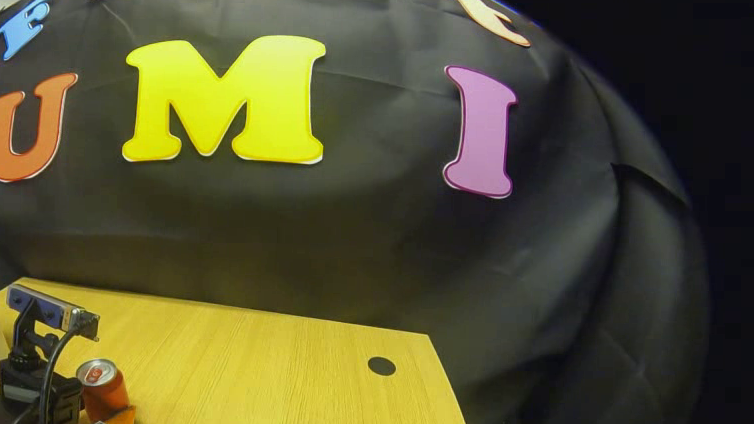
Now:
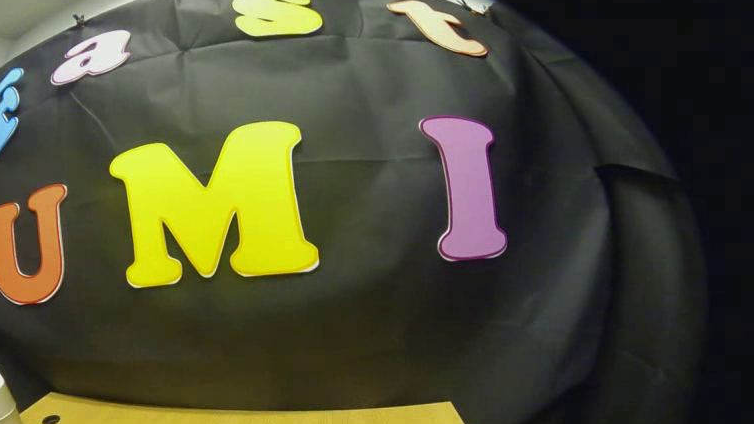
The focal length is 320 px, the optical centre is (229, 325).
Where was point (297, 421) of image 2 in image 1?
[271, 321]
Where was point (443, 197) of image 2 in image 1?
[457, 131]
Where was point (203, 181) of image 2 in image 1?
[219, 73]
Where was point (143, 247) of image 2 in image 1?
[145, 124]
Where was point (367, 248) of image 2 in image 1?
[372, 156]
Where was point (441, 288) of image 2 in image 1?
[439, 212]
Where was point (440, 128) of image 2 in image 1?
[465, 77]
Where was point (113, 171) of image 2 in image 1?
[130, 60]
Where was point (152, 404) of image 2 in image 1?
[124, 292]
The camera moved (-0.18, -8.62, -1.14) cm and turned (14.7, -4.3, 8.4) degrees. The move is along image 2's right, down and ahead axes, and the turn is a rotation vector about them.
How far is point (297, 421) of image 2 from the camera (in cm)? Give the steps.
In image 1: (271, 321)
Lens distortion: too large to triangulate
Depth by eye ≈ 63.3 cm
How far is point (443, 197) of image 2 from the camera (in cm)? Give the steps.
In image 1: (457, 131)
Lens distortion: too large to triangulate
Depth by eye ≈ 40.0 cm
